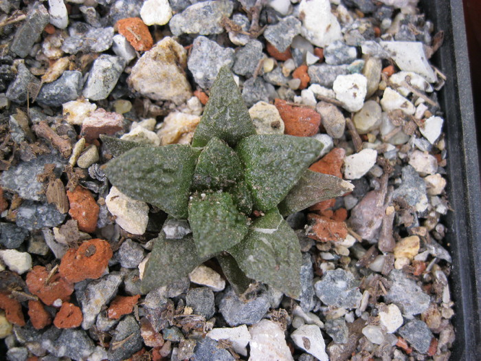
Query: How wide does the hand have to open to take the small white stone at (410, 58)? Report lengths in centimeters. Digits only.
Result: 0.7
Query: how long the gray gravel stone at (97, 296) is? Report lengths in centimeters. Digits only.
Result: 1.1
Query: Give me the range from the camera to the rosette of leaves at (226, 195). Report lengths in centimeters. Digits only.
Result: 8.1
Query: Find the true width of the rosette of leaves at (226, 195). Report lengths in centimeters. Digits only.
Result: 3.4
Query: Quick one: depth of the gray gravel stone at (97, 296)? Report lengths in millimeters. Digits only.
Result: 87
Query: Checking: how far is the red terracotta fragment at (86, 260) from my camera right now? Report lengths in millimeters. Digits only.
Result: 86
